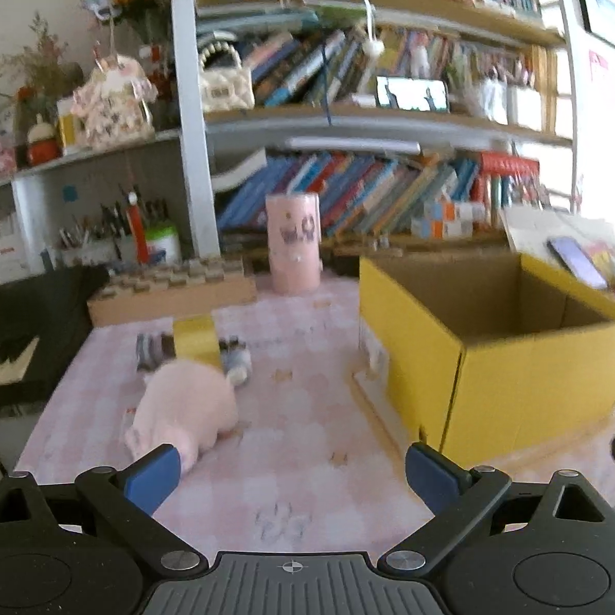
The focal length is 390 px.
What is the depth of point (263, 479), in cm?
30.2
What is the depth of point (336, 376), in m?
0.424
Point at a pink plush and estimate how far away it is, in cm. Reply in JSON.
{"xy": [188, 403], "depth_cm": 29.2}
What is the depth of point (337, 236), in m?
0.826
